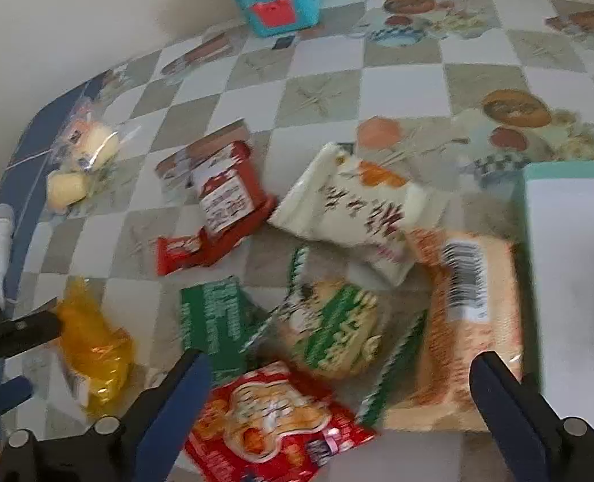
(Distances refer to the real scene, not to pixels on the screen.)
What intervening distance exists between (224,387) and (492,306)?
0.119 m

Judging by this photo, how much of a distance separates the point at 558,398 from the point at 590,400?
2.0cm

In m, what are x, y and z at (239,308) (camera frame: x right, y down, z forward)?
(-0.031, 0.036, 0.185)

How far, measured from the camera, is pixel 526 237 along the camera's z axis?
5.74 inches

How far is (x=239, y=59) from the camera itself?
0.328m

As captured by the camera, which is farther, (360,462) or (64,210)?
(64,210)

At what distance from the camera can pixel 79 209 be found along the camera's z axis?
0.320 meters

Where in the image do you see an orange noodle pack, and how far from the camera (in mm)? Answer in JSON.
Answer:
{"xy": [470, 325], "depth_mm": 122}

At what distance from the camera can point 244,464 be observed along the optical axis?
0.397 ft

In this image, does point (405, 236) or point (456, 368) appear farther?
point (405, 236)

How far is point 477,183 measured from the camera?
19.1cm

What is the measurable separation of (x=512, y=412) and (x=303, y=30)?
1.191ft

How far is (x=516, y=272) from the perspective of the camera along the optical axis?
0.143 metres

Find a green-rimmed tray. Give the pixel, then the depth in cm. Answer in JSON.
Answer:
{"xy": [531, 252], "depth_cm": 13.7}

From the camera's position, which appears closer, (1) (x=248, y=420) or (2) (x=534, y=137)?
(1) (x=248, y=420)

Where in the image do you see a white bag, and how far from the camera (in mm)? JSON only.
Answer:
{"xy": [366, 211], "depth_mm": 187}

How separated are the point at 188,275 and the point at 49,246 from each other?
8.56 inches

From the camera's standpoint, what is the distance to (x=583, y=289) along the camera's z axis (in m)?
0.142

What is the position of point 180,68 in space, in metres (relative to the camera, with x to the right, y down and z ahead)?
(-0.141, -0.203, 0.365)

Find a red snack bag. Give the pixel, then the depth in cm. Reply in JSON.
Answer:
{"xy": [275, 424], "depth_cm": 13.1}

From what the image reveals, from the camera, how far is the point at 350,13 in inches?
12.09
